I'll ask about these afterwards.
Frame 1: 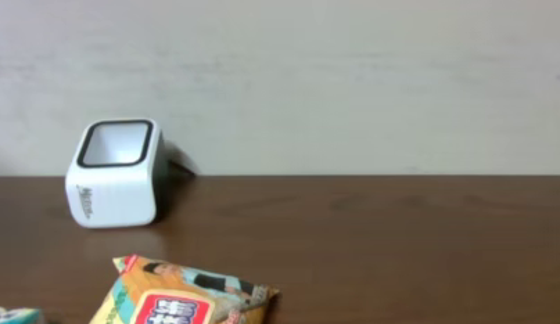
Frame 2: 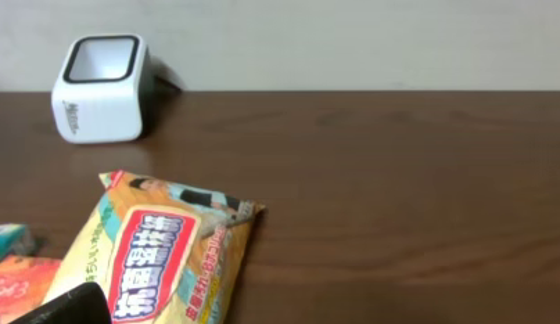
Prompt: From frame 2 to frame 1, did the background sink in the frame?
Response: yes

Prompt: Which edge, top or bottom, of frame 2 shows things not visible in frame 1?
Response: bottom

